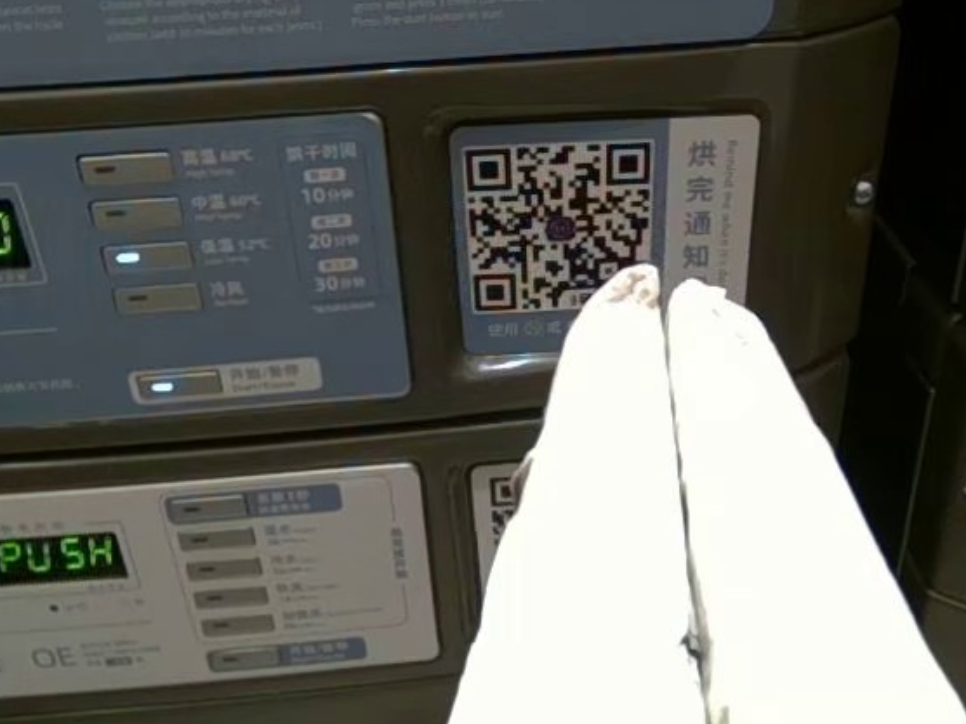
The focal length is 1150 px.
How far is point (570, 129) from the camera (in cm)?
36.3
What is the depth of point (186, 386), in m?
0.395
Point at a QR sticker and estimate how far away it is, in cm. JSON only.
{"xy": [553, 193], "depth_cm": 37.5}
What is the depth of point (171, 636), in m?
0.459
